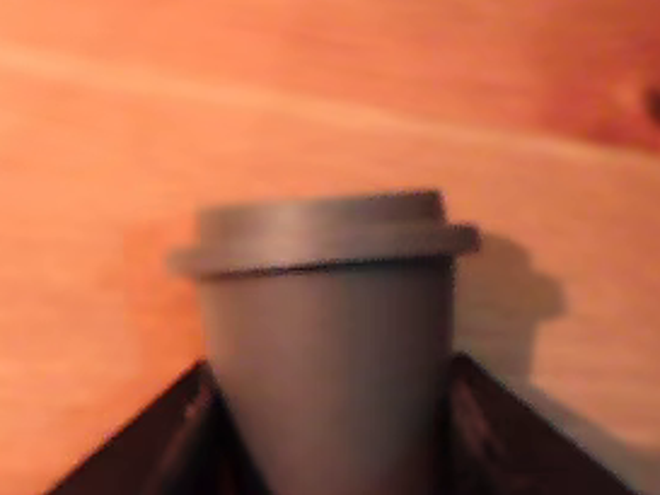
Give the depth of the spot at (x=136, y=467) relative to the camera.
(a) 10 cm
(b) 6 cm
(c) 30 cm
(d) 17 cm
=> (a)
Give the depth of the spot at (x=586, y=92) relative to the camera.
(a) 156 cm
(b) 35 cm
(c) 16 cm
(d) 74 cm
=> (c)
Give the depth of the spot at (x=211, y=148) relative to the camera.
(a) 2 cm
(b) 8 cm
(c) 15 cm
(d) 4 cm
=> (c)
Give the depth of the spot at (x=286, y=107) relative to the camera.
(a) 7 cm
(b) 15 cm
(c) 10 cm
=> (b)
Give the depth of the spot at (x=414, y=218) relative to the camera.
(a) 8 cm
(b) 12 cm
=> (b)
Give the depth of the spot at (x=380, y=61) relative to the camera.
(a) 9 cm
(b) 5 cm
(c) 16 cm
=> (c)
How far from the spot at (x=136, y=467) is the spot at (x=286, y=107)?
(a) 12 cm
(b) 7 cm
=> (b)
